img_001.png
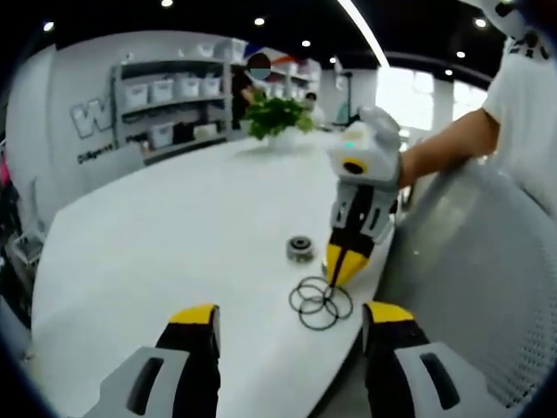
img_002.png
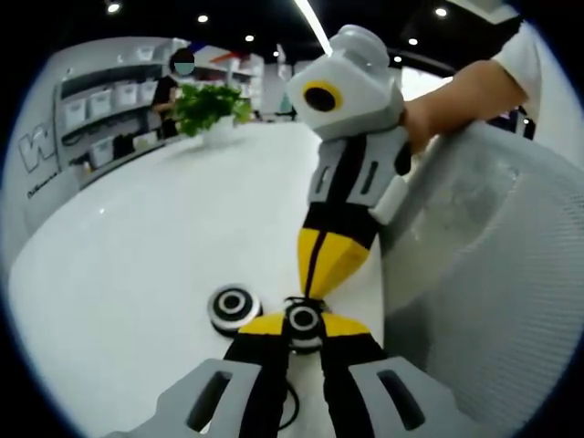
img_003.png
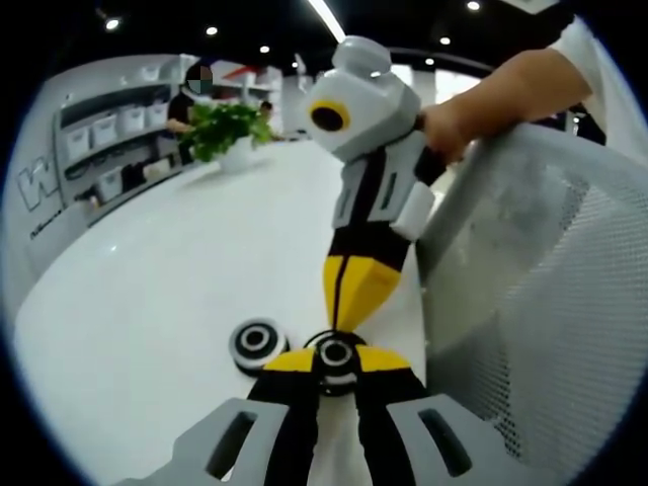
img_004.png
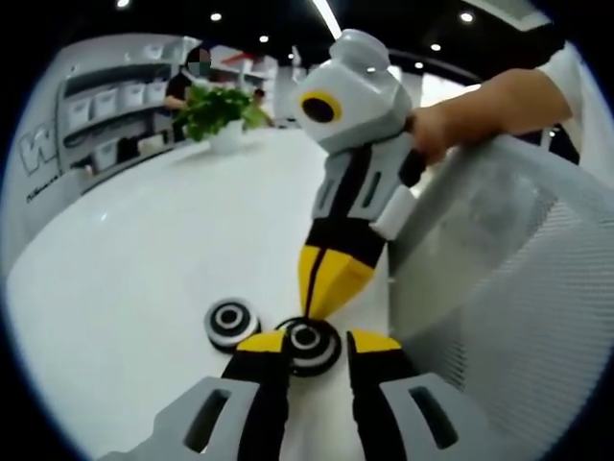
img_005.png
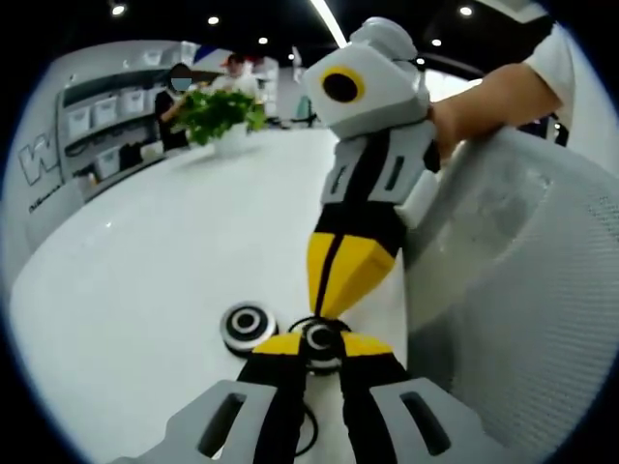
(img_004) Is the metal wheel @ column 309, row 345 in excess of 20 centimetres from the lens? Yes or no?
no

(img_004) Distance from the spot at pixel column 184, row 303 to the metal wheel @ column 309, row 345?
12.4 centimetres

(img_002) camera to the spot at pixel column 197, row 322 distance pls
13.2 centimetres

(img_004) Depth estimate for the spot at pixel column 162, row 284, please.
16.9 centimetres

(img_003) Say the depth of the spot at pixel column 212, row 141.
61.2 centimetres

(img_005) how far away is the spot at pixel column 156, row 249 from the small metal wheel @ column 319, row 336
25.7 centimetres

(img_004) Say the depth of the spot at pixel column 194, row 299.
16.1 centimetres

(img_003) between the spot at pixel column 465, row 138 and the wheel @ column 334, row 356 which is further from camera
the spot at pixel column 465, row 138

